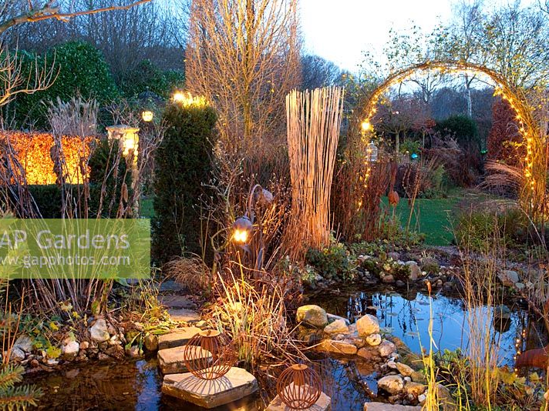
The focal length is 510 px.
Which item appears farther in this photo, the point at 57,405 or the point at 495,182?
the point at 495,182

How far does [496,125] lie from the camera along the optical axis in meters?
12.5

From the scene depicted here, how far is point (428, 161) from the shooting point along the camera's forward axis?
41.4ft

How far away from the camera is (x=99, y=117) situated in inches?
423

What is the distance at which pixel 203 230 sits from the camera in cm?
485

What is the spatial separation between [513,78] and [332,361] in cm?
535

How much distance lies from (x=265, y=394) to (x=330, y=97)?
2.98 m

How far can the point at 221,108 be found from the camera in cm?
799

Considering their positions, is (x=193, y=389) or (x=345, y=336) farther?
(x=345, y=336)

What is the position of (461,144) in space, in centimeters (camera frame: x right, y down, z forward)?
(516, -169, 1402)

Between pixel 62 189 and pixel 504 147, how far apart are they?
11.1m

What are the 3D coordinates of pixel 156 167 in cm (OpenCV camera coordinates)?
(-112, -36, 485)

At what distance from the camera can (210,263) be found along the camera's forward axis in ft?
15.5

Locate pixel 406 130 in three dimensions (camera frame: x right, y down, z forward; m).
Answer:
(3.65, -2.07, 14.01)

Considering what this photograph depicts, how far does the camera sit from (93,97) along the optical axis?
35.3 ft

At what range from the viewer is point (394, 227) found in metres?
6.33

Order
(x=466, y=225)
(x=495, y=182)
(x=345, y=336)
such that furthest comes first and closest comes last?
(x=495, y=182)
(x=466, y=225)
(x=345, y=336)

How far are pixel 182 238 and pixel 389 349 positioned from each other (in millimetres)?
2293

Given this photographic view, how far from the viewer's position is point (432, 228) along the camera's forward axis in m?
7.67

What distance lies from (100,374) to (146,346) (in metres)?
0.42

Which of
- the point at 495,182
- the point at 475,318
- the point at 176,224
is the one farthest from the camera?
the point at 495,182

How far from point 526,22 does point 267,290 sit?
46.8 feet

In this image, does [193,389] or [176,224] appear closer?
[193,389]
